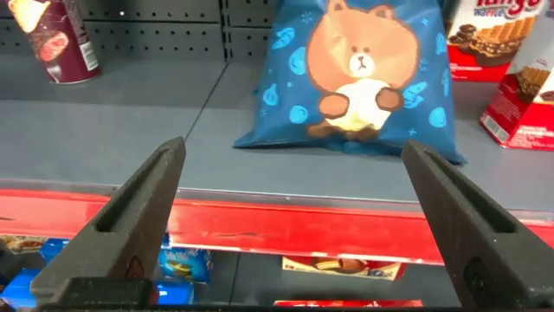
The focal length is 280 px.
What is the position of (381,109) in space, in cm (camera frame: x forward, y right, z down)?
(22.7, 8.5, -3.6)

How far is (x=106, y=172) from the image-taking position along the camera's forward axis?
0.25 metres

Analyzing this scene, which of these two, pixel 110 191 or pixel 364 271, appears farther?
pixel 364 271

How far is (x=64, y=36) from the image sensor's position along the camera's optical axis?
0.35 metres

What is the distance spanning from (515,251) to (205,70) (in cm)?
42.7

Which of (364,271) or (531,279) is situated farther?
(364,271)

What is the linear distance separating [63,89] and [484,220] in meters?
0.46

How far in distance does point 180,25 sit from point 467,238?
509 mm

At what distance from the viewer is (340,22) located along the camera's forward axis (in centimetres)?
21.9

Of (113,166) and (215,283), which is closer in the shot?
(113,166)

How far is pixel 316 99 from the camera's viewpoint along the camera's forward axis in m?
0.23

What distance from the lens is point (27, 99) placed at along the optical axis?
13.81 inches

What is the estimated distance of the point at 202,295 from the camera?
0.57m

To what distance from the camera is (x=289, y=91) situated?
0.23m

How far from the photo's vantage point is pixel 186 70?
0.43 m

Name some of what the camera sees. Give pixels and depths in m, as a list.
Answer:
- standing can (60,39): 0.350 m

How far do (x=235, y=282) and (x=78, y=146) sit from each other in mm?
437

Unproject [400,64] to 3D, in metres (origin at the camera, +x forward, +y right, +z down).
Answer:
(0.220, 0.097, -0.070)
